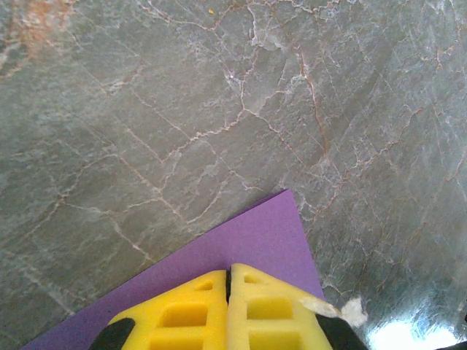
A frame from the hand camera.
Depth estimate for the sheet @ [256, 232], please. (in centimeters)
Around 9.9 centimeters.

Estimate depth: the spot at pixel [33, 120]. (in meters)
0.067 meters or so.

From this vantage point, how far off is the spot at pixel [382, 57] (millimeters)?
I'd say 137 millimeters.

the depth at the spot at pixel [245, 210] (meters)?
Maybe 0.098 meters.

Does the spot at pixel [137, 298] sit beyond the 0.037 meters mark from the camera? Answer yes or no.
Yes

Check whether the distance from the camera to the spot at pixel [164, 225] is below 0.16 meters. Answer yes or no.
Yes

